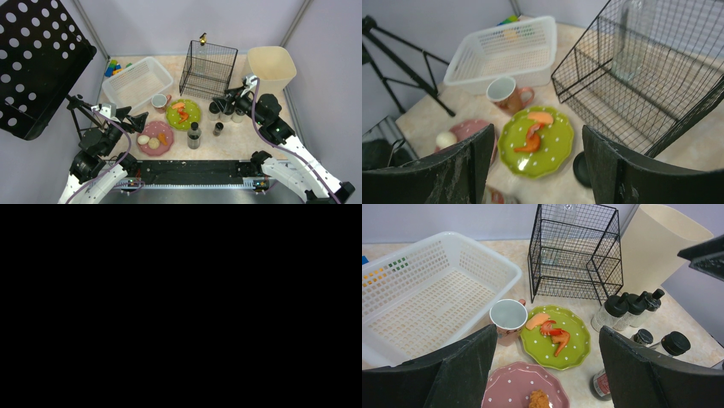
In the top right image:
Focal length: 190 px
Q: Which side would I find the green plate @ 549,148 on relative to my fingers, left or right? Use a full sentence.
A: The green plate @ 549,148 is positioned to the gripper's right.
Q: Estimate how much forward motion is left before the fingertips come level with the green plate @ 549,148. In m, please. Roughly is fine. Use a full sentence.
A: In the pointing direction, the distance still to close between the jaws and the green plate @ 549,148 is 0.12 metres.
